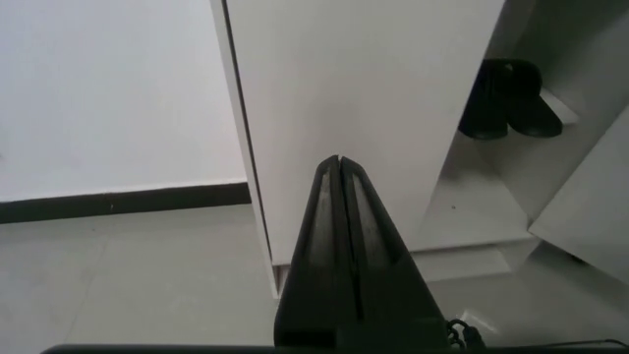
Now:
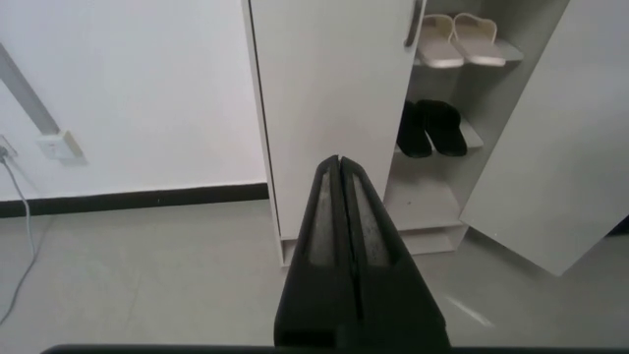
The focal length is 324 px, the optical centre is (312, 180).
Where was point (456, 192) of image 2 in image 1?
[517, 192]
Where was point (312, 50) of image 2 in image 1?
out of view
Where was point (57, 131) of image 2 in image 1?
out of view
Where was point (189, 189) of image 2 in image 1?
[149, 191]
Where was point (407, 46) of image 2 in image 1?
out of view
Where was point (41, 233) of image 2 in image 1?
out of view
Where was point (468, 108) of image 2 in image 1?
[544, 68]
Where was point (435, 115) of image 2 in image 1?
[500, 77]
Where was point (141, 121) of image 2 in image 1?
[66, 93]
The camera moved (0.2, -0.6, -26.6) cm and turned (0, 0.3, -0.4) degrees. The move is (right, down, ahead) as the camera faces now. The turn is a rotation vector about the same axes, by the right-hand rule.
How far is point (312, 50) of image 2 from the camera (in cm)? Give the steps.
Same point in image 1: out of view, so can't triangulate
Estimated depth ~ 47.4 cm
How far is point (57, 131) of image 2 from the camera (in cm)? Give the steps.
Same point in image 1: out of view, so can't triangulate
Estimated depth ~ 84.0 cm
